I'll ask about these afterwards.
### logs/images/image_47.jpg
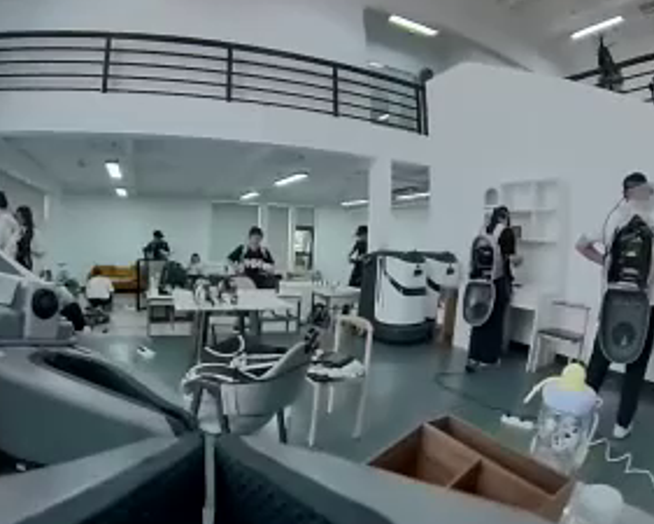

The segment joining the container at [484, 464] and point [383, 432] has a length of 6.4 feet.
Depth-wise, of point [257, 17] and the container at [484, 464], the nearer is the container at [484, 464].
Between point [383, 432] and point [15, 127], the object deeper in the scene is point [15, 127].
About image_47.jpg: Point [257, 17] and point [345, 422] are 14.6 feet apart.
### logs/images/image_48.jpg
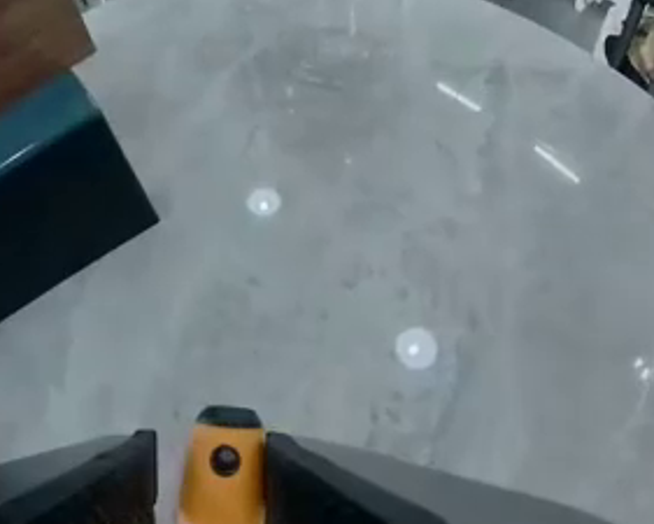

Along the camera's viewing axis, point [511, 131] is 0.7 feet out.
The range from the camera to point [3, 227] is 0.3 feet.
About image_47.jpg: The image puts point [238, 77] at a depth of 12.5 feet.
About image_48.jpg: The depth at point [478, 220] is 0.6 feet.
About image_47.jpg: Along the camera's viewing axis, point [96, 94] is 9.7 feet out.
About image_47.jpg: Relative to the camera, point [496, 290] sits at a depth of 11.2 feet.
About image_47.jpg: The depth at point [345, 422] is 7.3 feet.
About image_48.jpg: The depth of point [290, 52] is 0.8 feet.
